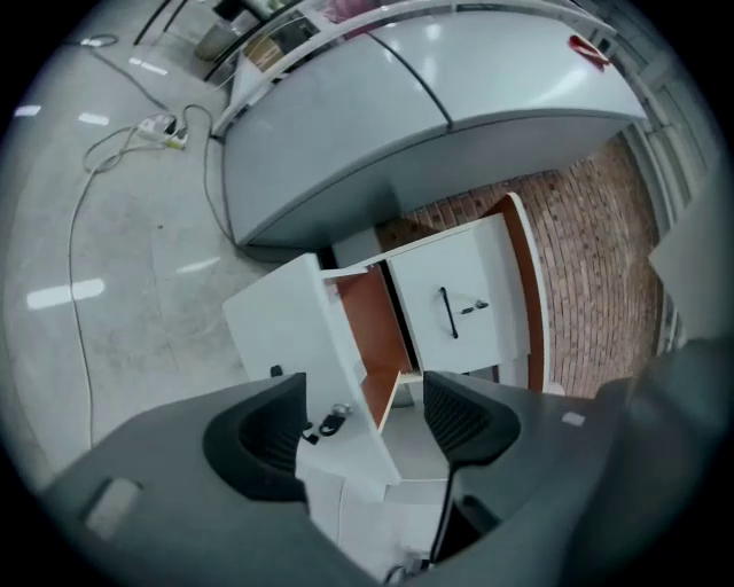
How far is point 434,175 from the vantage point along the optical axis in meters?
0.468

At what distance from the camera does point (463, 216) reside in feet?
2.500

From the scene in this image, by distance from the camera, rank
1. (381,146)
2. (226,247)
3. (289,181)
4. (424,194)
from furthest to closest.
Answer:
(424,194), (226,247), (289,181), (381,146)

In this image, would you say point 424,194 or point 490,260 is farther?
point 424,194

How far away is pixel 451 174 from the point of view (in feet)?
1.572

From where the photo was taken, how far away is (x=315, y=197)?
407 millimetres

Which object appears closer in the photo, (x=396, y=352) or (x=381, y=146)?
(x=381, y=146)

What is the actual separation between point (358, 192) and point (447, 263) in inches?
12.41

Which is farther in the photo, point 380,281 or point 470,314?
point 380,281

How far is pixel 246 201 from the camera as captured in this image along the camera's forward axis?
0.412 meters

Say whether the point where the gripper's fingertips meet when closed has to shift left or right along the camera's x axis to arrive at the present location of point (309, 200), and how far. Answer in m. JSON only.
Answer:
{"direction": "left", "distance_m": 0.158}

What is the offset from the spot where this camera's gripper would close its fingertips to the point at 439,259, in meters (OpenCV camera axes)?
(0.139, -0.118, 0.225)

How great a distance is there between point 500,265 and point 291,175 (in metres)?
0.511

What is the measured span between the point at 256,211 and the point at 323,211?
0.644 feet

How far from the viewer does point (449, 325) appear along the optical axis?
0.347 m

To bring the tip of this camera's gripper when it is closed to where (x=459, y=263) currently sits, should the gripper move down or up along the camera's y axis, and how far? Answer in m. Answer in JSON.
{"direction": "up", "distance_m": 0.110}

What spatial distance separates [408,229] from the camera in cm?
85.5

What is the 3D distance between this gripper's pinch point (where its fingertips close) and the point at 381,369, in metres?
0.382

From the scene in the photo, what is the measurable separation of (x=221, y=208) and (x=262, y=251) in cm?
20.7

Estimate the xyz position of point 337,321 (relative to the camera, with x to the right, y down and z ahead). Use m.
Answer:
(-0.076, 0.079, 0.438)

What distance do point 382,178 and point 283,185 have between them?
0.835ft

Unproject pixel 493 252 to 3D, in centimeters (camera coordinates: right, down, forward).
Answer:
(25.5, -7.8, 30.1)

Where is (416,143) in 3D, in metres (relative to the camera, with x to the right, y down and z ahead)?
(0.107, -0.320, 0.302)

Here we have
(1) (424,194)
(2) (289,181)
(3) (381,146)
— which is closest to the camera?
(3) (381,146)

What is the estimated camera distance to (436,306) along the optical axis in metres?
0.351

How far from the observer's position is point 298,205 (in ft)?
1.347

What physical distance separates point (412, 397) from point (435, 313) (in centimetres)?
78.7
